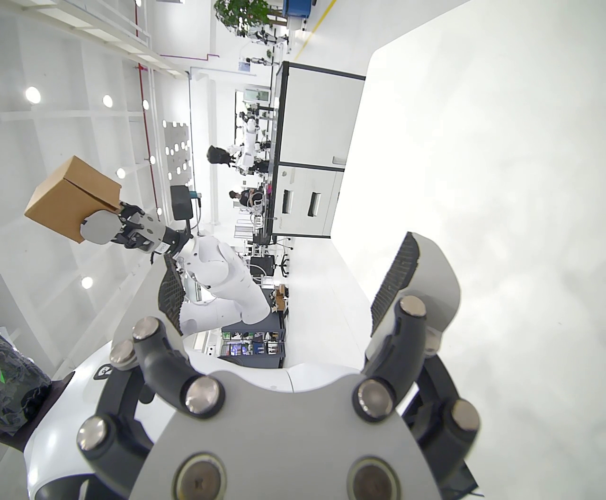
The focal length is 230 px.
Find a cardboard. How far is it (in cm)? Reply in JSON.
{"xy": [74, 191], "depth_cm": 29.8}
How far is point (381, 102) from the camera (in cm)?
56.7
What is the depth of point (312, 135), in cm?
95.3
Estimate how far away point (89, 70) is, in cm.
438.7
